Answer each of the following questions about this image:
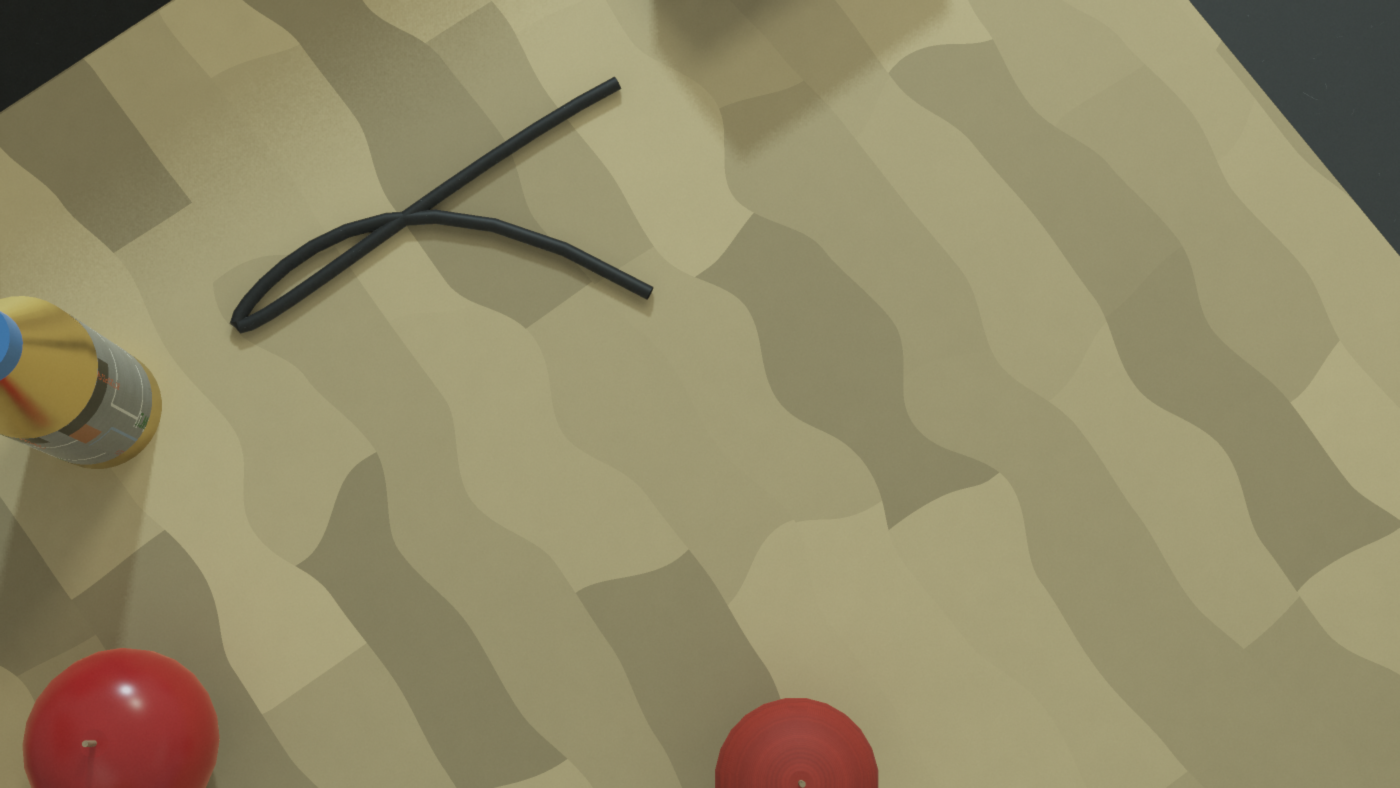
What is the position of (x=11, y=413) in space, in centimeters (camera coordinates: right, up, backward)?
(-27.3, -0.8, -68.4)

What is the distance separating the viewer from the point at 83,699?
706 mm

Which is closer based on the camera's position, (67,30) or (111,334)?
(111,334)

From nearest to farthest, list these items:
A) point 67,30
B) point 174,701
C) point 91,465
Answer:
point 174,701 < point 91,465 < point 67,30

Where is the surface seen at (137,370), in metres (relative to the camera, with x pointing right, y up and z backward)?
(-0.252, 0.011, -0.773)

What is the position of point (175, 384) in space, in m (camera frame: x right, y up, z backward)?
(-0.244, 0.004, -0.802)

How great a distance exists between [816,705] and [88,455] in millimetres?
337

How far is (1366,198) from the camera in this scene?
5.380ft

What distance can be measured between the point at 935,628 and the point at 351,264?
0.319 meters

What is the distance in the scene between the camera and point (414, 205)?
0.812 meters

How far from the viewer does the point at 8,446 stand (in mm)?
796

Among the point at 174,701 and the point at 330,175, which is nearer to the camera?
the point at 174,701

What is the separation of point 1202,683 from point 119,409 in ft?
1.621

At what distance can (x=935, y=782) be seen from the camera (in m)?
0.770

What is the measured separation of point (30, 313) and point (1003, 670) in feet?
1.452

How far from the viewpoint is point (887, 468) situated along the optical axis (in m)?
0.796

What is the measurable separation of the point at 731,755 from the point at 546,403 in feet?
0.612

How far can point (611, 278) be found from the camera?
2.647 ft

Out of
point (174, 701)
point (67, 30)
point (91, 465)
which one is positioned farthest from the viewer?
point (67, 30)

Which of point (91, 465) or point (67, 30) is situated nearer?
point (91, 465)

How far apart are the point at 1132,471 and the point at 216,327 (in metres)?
0.431

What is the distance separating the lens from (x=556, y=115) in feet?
2.691

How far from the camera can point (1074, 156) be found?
825 mm
